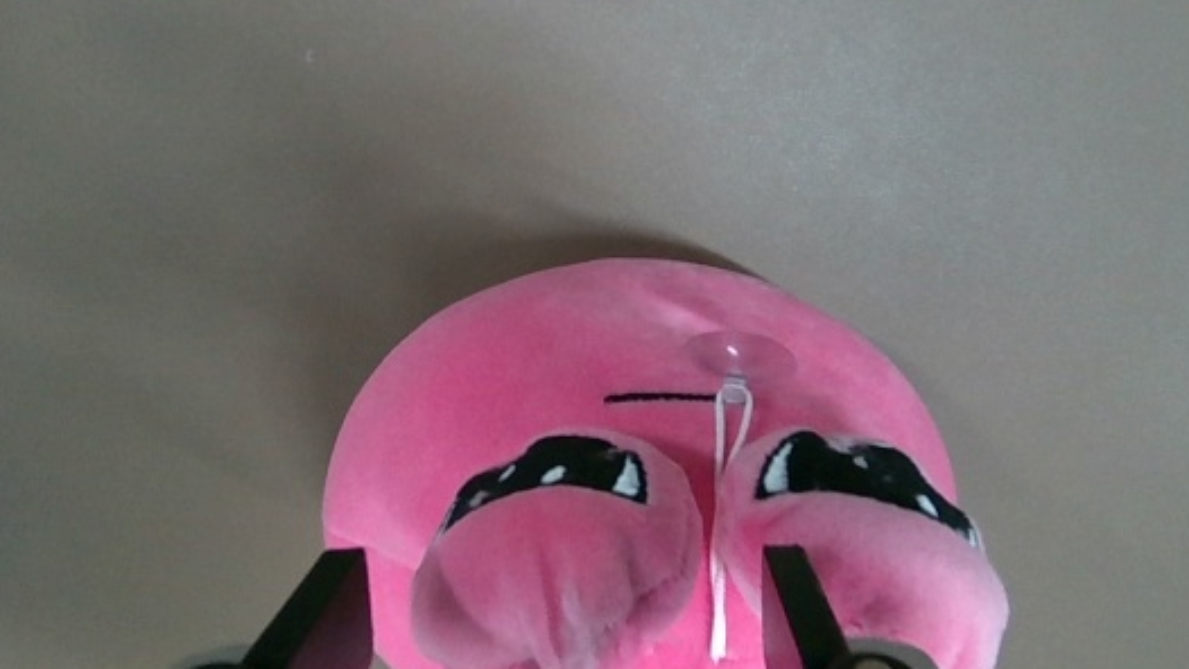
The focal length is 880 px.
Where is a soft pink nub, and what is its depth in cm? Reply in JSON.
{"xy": [554, 586], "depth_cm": 14.1}
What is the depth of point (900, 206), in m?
0.309
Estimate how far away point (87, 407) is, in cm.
31.9
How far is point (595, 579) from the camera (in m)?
0.142
